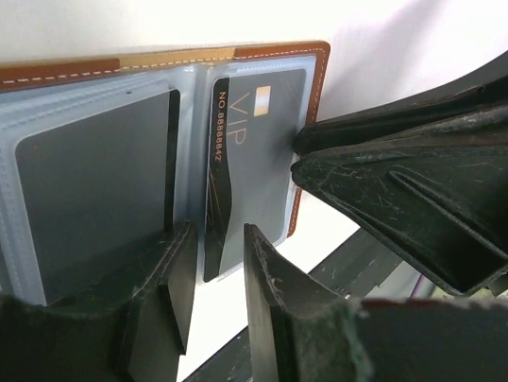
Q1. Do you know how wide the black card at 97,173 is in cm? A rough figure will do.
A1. 5

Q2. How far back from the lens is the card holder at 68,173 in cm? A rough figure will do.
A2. 10

